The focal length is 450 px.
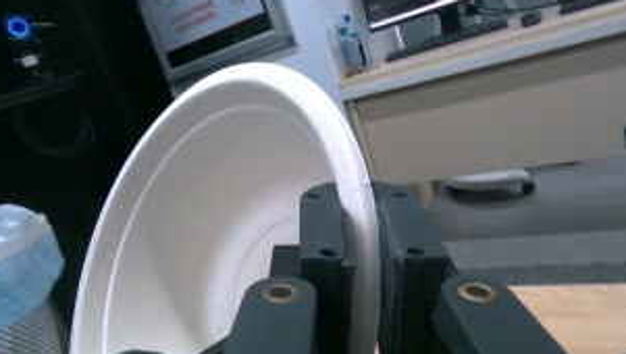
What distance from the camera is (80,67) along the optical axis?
1.615 metres

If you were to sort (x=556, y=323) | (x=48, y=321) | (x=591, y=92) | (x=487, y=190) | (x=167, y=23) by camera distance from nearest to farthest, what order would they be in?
(x=48, y=321)
(x=556, y=323)
(x=591, y=92)
(x=167, y=23)
(x=487, y=190)

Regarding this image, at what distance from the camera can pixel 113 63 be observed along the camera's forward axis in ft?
5.209

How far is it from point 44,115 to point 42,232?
146.9 cm

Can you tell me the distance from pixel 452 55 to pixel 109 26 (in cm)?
115.6

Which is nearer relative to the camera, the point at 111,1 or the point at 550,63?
the point at 550,63

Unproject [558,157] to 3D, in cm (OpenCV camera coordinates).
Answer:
(76.9, -6.1, 140.9)

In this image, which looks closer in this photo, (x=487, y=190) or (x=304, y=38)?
(x=304, y=38)

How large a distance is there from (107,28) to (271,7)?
57.3 cm

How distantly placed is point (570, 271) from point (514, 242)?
0.880 feet

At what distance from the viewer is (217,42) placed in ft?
5.672

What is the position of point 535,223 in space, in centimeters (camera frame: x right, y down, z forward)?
(87.1, 18.4, 175.3)

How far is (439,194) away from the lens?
89.36 inches

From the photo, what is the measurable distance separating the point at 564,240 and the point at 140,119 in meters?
1.592

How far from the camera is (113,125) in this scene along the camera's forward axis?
1658 mm

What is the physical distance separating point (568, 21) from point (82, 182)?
1667mm

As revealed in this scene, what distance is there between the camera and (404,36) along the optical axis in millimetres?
2213

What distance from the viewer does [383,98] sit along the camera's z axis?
5.147 ft

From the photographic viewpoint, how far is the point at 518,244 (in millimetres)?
1662

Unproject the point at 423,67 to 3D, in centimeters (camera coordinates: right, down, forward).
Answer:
(35.3, -34.9, 145.6)

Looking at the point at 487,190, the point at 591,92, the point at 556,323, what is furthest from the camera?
the point at 487,190

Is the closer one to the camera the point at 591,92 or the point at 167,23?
the point at 591,92

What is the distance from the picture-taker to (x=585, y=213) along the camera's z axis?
5.595ft
